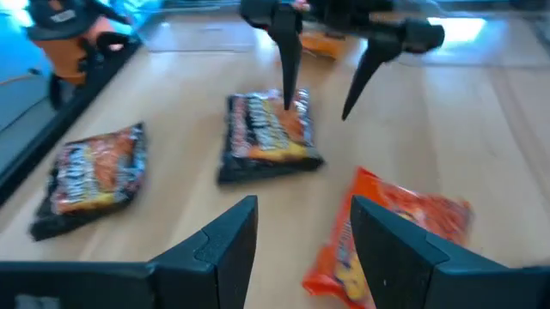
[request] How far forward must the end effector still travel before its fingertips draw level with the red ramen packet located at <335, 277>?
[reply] 8.6 cm ahead.
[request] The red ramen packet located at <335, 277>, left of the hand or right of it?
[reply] Right.
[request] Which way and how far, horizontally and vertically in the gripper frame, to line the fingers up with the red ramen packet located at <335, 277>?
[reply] It's 3.8 cm right and 11.7 cm down in the gripper's frame.
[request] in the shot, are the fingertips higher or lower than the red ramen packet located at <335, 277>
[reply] The fingertips are higher in the shot.
